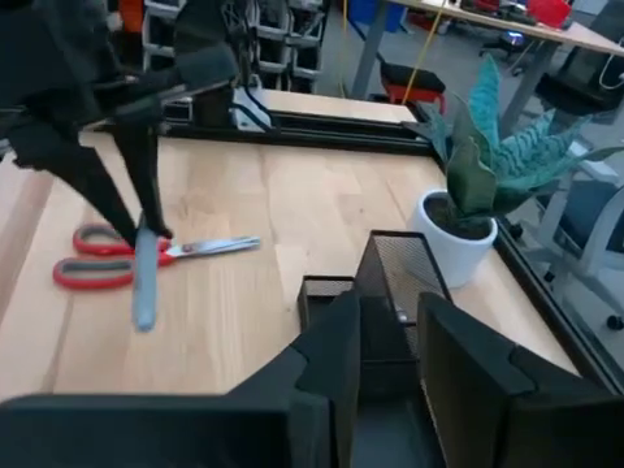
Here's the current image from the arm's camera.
Q: Is the pixel column number of the red-handled scissors at (81,273) higher than that of the image's centre column? Answer in JSON.
A: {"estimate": "no"}
Q: In which direction, left or right, would the red-handled scissors at (81,273) travel across the frame if it were taken away from the middle? Answer in JSON.
A: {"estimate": "left"}
